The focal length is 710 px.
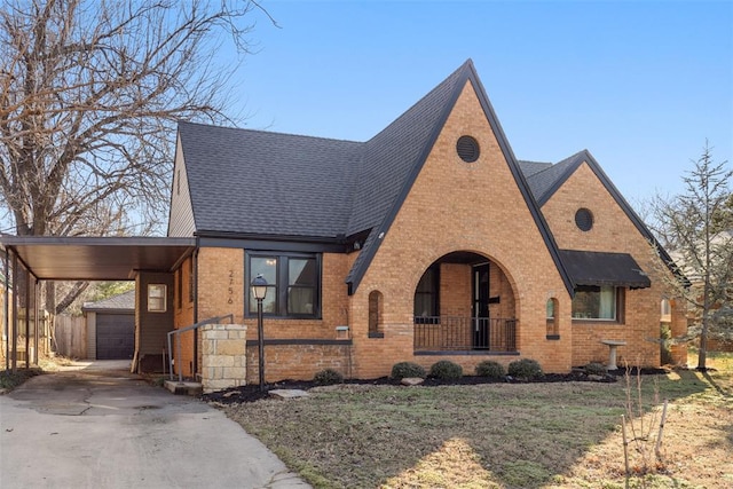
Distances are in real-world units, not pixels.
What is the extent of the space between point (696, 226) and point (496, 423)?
1043 centimetres

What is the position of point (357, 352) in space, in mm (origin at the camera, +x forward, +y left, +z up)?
(15039, 183, -2287)

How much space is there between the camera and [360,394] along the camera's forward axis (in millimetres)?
12258

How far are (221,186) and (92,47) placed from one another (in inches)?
199

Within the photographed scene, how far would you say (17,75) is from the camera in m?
12.8

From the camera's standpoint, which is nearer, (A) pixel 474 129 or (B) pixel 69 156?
(A) pixel 474 129

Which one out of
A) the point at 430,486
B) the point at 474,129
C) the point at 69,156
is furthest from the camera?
the point at 69,156

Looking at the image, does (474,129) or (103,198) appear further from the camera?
(103,198)

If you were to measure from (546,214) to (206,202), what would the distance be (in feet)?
28.6

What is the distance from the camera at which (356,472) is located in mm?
7062

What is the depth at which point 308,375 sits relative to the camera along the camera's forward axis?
1473 cm

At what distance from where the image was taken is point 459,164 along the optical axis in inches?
635

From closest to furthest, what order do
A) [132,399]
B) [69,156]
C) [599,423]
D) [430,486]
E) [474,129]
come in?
[430,486], [599,423], [132,399], [474,129], [69,156]

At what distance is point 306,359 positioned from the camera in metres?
14.7

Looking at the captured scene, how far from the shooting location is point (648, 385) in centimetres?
1442

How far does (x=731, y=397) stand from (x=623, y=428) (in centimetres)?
723

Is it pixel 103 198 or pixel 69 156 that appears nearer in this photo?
pixel 69 156

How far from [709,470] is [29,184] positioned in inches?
779

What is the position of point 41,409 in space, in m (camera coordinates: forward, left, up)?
(11.37, 5.21, -2.65)

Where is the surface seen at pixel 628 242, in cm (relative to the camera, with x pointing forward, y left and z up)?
(1933, -715, 6)

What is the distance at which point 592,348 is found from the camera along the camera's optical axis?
18.2 metres

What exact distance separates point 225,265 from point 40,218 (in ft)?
31.2

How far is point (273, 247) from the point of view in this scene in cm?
1611
